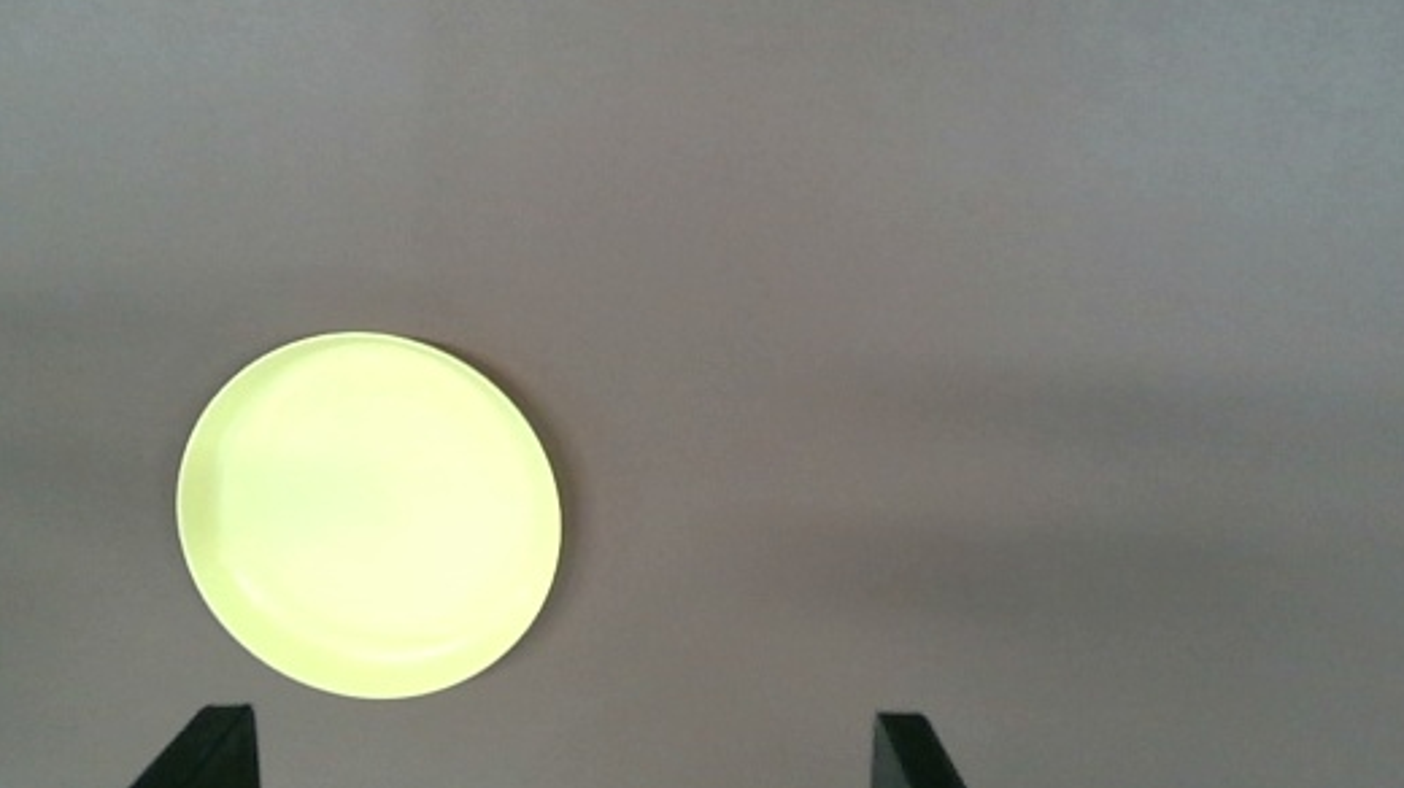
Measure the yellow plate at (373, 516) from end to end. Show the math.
True size ≈ 18.6 cm
Endpoints: (176, 515), (562, 515)
Size in the image = 562 - 176 = 386 px
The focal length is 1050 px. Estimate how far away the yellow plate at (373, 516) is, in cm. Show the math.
Distance from the camera = focal length · true size / size in the image = 1050 · 18.6 / 386 = 50.6 cm
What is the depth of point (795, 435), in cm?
50.3
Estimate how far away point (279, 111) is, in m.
0.478
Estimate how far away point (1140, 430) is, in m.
0.498
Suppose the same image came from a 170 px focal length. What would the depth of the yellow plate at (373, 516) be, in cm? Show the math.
Distance from the camera = focal length · true size / size in the image = 170 · 18.6 / 386 = 8.2 cm
